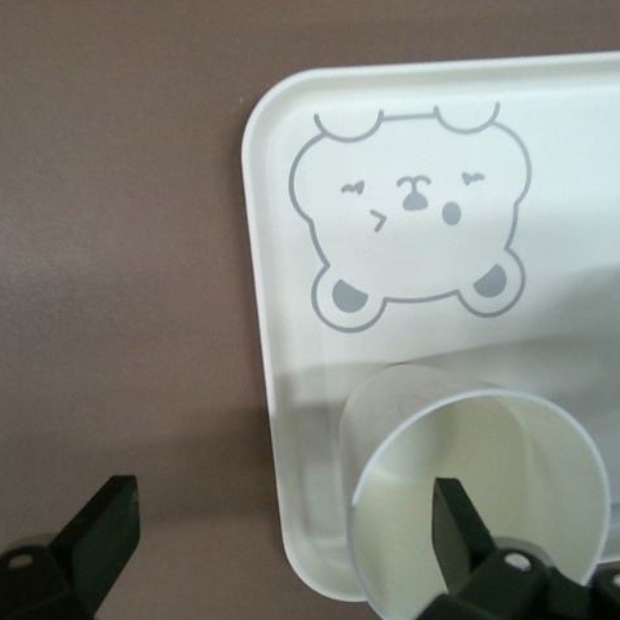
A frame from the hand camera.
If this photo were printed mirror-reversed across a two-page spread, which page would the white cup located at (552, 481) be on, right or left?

left

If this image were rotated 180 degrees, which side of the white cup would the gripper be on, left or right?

right

